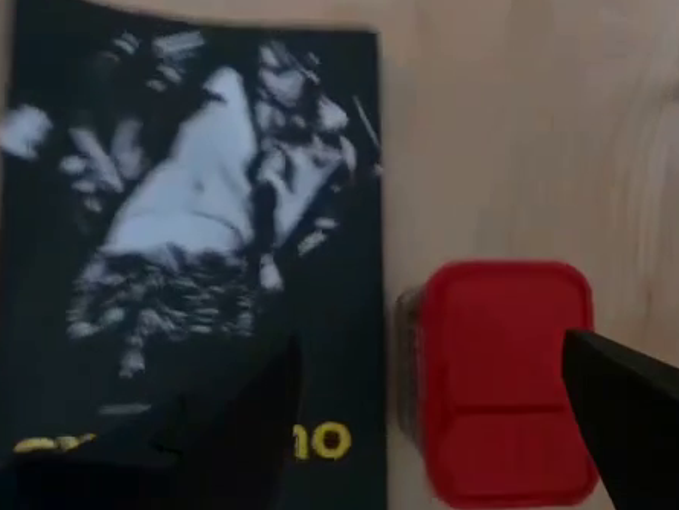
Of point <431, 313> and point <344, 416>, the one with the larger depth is point <344, 416>.
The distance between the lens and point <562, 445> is five inches.
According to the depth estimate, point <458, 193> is nine inches from the camera.
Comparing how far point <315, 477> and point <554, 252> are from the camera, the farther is point <554, 252>.
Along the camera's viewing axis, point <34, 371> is seven inches out.
